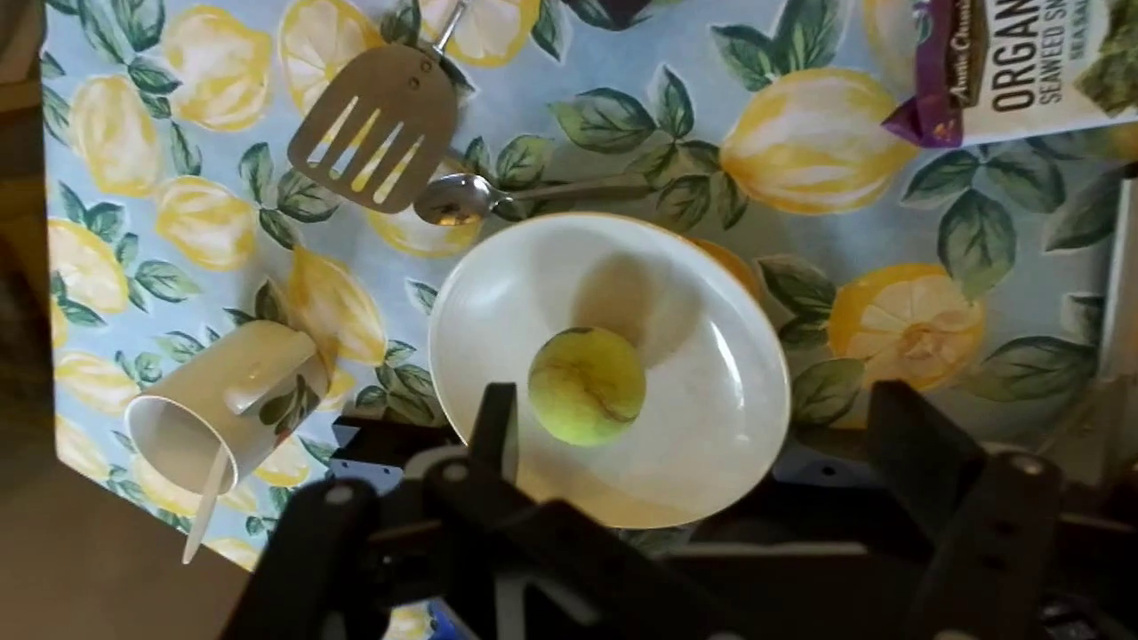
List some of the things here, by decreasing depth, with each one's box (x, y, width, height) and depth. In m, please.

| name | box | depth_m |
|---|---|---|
| white plastic utensil | [182, 446, 46, 118] | 0.412 |
| white mug | [124, 321, 205, 172] | 0.391 |
| white oval plate | [429, 212, 360, 316] | 0.390 |
| metal spoon | [413, 173, 240, 53] | 0.358 |
| slotted spatula | [288, 0, 182, 213] | 0.345 |
| yellow green ball | [528, 327, 118, 119] | 0.338 |
| seaweed snack bag | [884, 0, 254, 148] | 0.252 |

